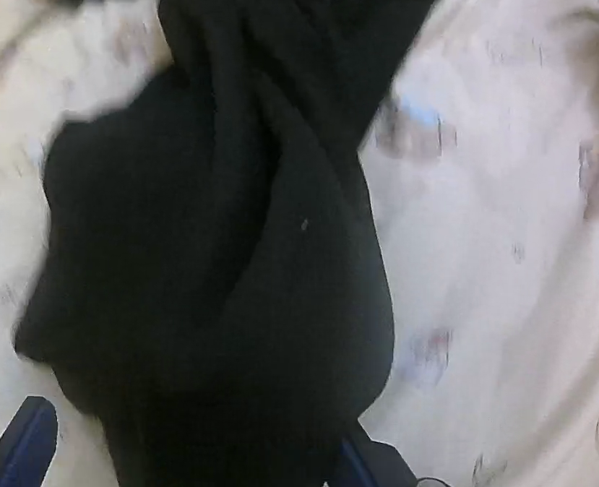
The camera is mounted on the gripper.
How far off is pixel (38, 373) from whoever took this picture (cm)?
approx. 23.4 cm
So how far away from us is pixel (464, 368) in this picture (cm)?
approx. 19.7 cm
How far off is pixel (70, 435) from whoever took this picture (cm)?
approx. 21.0 cm
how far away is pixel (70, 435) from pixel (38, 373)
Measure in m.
approx. 0.051 m
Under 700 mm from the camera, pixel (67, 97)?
yes
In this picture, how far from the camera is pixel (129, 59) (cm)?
approx. 38.1 cm
